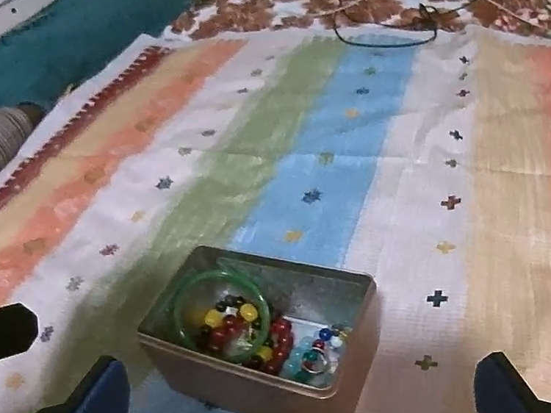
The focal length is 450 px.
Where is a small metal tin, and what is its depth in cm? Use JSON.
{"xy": [328, 296], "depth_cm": 32.1}
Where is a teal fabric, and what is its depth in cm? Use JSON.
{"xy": [54, 51], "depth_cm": 79.1}
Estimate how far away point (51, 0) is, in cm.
101.3
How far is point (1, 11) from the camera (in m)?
0.885
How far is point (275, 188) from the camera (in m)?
0.487
